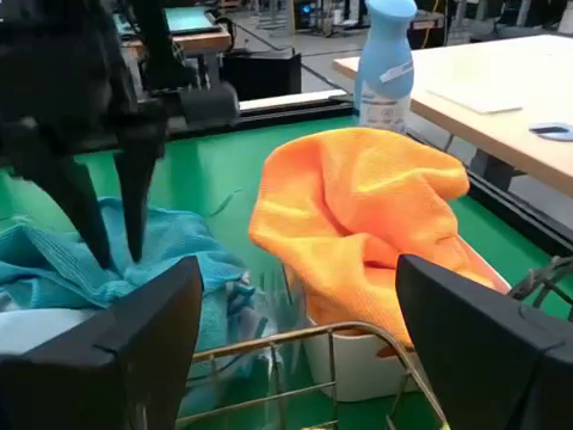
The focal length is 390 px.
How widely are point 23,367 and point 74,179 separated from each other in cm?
21.0

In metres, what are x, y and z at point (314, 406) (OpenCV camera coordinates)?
(0.020, 0.138, 0.279)

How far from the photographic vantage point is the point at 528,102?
747mm

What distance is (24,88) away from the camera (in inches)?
6.90

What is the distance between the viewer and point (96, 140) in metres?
0.214

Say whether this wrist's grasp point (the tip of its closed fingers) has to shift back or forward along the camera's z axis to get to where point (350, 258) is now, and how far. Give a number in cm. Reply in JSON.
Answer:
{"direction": "forward", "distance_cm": 13.2}

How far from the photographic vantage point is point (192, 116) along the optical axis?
232mm

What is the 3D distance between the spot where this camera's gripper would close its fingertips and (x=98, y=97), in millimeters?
147

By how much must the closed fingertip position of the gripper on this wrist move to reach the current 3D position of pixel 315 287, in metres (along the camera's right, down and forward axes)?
(0.014, 0.025, 0.123)

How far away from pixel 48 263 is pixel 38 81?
0.457 ft

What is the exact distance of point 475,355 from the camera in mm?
75

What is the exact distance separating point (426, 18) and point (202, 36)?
9.946 ft

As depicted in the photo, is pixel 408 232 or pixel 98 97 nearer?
pixel 98 97

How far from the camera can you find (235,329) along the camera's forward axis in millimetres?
282

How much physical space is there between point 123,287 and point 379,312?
0.157 m

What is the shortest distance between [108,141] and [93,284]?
97 millimetres

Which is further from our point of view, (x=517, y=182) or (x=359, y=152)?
(x=517, y=182)

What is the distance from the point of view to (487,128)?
65.0cm

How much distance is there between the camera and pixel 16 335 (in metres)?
0.211

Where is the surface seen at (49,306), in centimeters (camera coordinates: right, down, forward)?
(-15.4, 5.9, 24.0)

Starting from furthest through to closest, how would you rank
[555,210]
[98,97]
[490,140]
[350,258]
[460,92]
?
[460,92], [490,140], [555,210], [350,258], [98,97]

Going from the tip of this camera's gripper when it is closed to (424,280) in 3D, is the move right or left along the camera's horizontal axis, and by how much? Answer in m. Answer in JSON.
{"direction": "right", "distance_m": 0.029}

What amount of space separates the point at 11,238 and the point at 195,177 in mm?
355

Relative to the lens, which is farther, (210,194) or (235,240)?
(210,194)

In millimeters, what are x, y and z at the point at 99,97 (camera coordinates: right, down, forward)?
(-94, -59, 189)

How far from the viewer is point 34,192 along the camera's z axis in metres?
0.574

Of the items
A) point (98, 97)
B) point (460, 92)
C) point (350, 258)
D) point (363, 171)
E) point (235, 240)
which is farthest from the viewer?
point (460, 92)
